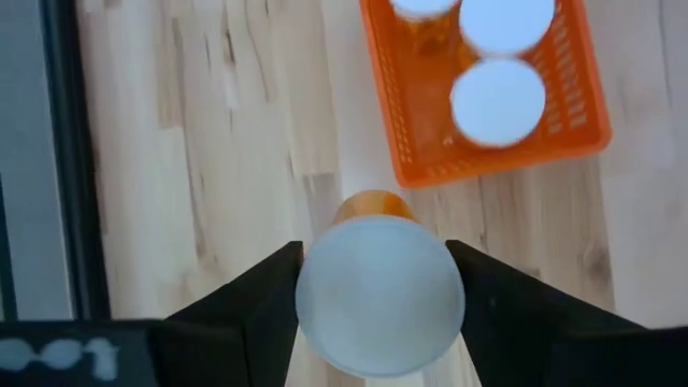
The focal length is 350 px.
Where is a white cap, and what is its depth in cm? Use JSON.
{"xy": [381, 299], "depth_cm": 8.7}
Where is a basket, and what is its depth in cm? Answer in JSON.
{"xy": [435, 157], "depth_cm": 24.8}
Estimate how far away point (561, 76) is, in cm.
19.8
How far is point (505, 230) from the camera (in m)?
0.24
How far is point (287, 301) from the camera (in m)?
0.09
